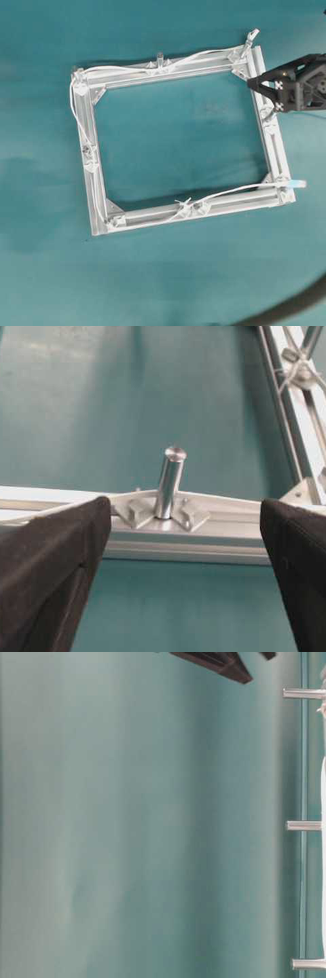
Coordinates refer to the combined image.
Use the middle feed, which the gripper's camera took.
Judging by eye, the surface at 269,434 is 18.3 inches from the camera.
Depth-wise, of the surface at 43,429 and the pin at 171,481, the nearer is the pin at 171,481.
The camera is separated from the surface at 42,504 by 13.7 inches.
In camera coordinates, the surface at 105,566 has a depth of 14.0 inches.
The surface at 209,649 is at a depth of 13.0 inches.
Straight-line distance, the surface at 58,493 to the pin at 171,481: 3.0 inches.
